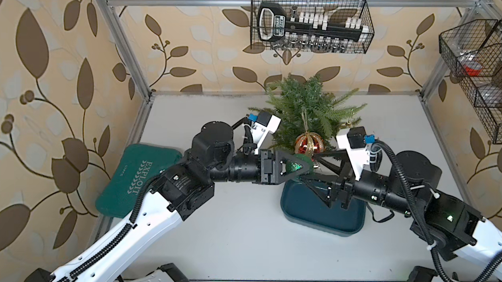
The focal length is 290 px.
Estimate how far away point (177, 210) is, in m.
0.466
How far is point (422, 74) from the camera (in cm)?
118.9
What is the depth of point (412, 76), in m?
1.207
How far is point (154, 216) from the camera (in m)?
0.459
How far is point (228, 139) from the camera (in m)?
0.495
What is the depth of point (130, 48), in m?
1.103
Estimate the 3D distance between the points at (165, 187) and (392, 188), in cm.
38.1
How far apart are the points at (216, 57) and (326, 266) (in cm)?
81.2
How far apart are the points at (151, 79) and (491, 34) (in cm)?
120.1
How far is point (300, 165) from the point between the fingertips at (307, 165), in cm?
3.8
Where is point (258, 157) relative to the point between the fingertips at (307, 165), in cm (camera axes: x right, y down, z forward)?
-10.1, -2.2, -4.0
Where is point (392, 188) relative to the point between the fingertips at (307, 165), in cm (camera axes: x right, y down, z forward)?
12.7, 2.2, -11.3
